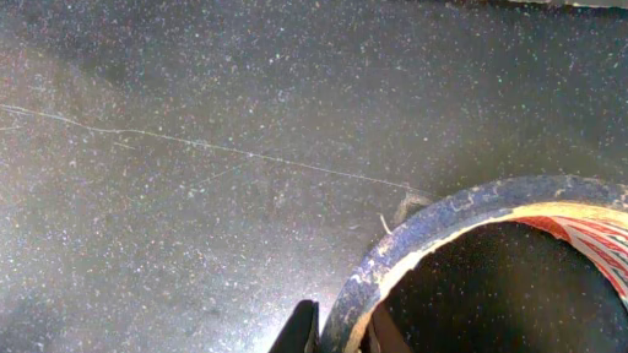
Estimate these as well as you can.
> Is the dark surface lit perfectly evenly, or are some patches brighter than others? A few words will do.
Some patches are brighter
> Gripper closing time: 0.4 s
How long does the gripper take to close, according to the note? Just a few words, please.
0.4 s
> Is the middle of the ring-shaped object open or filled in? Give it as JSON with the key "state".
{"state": "open"}
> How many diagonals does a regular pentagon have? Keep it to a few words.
Five diagonals
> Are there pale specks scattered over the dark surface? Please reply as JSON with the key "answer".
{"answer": "yes"}
> Quick one: depth of the tape roll at (487, 208)? Measure in cm. Answer in JSON.
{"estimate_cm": 7.8}
